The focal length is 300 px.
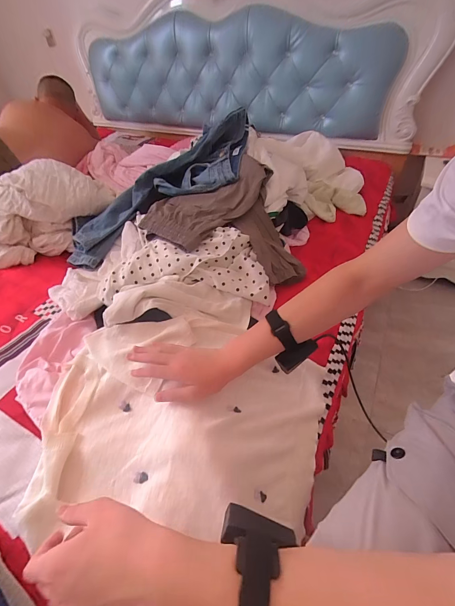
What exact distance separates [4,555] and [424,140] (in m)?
1.781

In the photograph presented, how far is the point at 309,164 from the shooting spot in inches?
44.22

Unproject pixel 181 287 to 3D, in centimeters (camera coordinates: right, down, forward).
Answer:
(-9.8, -3.4, 62.9)

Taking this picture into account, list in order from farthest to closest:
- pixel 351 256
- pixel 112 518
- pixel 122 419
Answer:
1. pixel 351 256
2. pixel 122 419
3. pixel 112 518

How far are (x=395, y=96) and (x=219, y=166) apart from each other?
880mm

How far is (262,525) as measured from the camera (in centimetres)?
30.5

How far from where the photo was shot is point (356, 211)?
40.34 inches

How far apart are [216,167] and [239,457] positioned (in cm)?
77.3

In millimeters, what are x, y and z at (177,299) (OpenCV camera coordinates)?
(-100, -7, 603)

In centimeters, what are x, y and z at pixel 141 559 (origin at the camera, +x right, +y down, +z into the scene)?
(-6.9, 20.5, 24.2)

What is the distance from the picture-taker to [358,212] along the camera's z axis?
1.024 m

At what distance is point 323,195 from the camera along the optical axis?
3.412 feet

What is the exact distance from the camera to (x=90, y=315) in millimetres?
698

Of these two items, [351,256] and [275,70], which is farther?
[275,70]

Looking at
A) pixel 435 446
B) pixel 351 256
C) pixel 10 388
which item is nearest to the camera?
pixel 435 446

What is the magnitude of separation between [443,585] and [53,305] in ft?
2.723

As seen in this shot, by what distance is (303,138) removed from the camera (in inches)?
47.58

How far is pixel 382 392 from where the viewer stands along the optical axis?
3.349 feet

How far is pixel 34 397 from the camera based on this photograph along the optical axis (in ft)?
1.741

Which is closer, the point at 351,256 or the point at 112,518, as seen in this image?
the point at 112,518

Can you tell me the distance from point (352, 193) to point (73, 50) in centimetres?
191.8

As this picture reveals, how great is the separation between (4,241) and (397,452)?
1074 millimetres

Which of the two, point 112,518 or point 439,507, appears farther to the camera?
point 439,507
